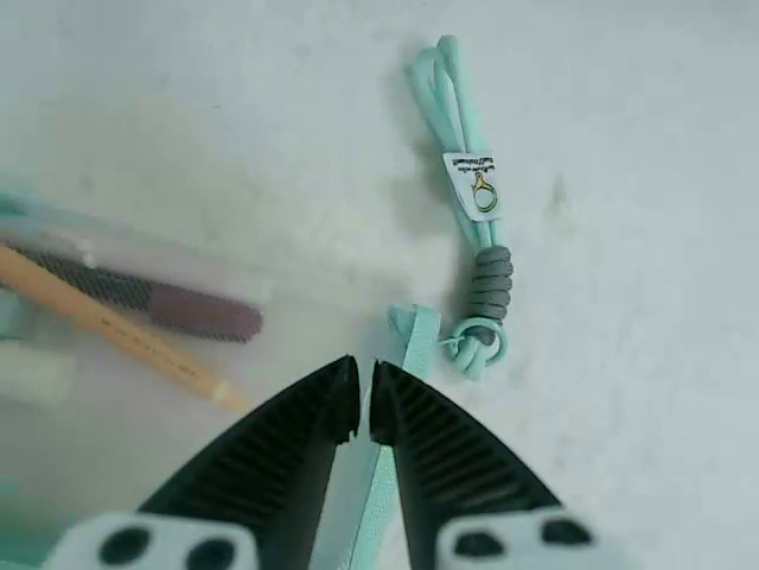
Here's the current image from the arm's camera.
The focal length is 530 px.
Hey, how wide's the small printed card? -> 1.8 cm
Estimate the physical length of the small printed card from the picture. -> 3.0 cm
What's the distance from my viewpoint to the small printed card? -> 22.6 cm
